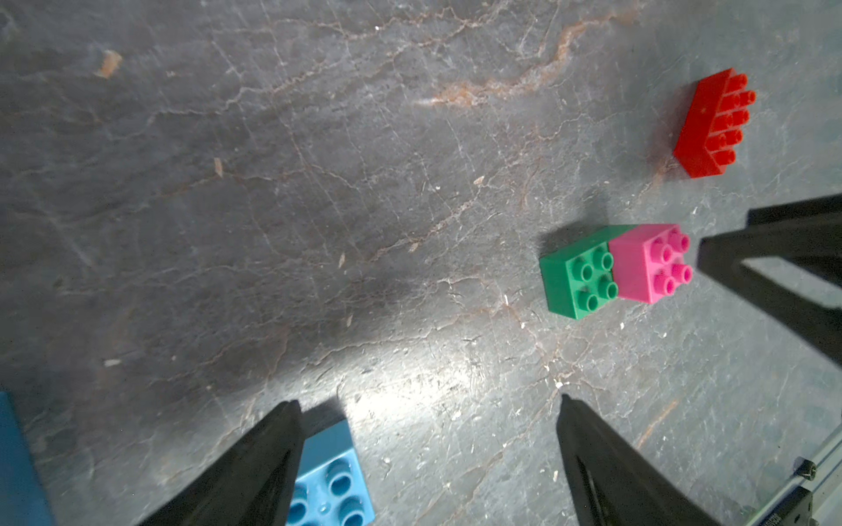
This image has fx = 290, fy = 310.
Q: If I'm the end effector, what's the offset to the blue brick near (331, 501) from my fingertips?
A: 35 mm to the left / 37 mm down / 3 mm back
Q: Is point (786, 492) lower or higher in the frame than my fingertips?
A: lower
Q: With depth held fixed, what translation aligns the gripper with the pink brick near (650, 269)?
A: 115 mm to the right / 15 mm up
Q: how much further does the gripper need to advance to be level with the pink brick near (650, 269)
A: approx. 68 mm
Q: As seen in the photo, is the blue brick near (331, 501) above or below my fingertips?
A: below
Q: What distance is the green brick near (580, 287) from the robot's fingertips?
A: approx. 108 mm
